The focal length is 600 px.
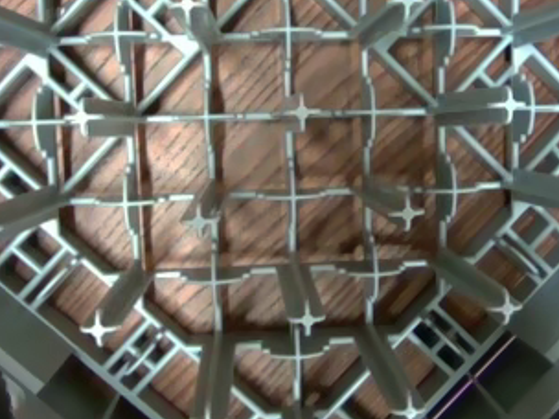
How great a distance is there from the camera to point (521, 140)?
0.275 m

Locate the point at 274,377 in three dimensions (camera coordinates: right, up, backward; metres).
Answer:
(-0.002, -0.087, -0.315)

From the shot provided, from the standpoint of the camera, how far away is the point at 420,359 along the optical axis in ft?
1.009

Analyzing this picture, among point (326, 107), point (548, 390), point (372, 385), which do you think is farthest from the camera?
point (372, 385)

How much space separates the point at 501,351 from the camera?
287 mm

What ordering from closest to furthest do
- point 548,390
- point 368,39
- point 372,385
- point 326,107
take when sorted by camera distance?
point 548,390
point 368,39
point 326,107
point 372,385

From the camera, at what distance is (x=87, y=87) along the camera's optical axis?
0.276 metres

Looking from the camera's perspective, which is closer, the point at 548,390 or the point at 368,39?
the point at 548,390

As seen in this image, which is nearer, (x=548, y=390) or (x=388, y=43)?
(x=548, y=390)

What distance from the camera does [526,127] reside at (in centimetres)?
27.0

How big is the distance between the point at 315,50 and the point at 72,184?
0.132m

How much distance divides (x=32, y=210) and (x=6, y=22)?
7.8 cm

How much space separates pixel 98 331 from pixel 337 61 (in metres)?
0.163

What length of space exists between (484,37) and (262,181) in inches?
5.06

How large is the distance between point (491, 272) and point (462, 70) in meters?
0.104

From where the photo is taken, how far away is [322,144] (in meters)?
0.298

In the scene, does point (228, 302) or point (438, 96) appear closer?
point (438, 96)

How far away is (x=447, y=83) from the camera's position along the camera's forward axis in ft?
0.940

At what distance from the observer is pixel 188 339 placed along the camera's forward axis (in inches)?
11.75

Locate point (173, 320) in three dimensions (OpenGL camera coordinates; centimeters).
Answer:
(-5.3, -5.6, -30.7)

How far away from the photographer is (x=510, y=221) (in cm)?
28.8

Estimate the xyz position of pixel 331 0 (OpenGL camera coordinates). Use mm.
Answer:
(25, 97, -273)

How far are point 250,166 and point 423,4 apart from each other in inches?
4.43
